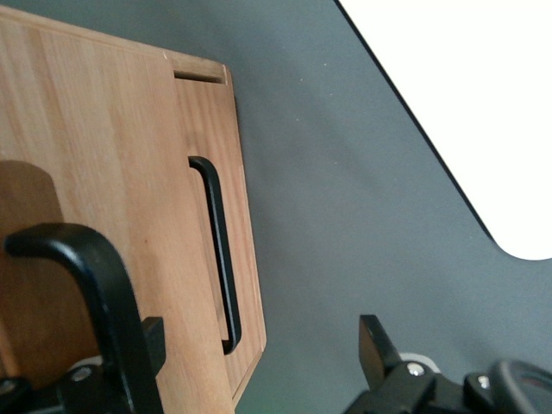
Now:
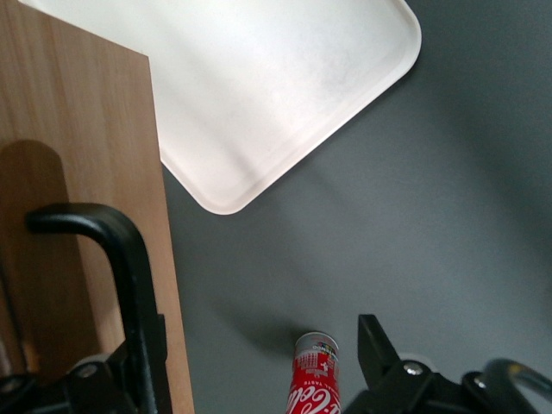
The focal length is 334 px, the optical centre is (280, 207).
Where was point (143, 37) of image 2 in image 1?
[478, 46]
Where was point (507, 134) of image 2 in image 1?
out of view
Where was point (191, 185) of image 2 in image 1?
[485, 219]
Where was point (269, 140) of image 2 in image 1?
out of view
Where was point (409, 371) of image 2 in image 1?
on the gripper
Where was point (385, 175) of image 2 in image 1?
out of view
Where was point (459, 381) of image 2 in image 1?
on the gripper
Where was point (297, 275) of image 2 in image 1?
out of view
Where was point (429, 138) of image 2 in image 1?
out of view
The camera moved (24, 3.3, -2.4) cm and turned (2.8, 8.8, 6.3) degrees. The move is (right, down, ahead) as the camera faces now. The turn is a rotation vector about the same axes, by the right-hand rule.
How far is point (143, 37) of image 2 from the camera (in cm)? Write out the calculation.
Match in image 1: (478, 46)
Lens distortion: small
Without the rotation = (478, 46) rotated by (-2.8, -8.8, -6.3) degrees = (395, 60)
Shift in x = 395 - 143 = 252 px
Pixels from centre = 395 - 280 = 115 px
Depth = (focal length * move right - pixels from centre * move ahead) / shift = (334 * 24 - 115 * (-2.4)) / 252 = (8016 - (-276)) / 252 = 8292 / 252 = 32.9 cm
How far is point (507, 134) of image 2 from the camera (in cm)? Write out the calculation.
Match in image 1: out of view, so can't triangulate
Depth by eye ~ 30.7 cm
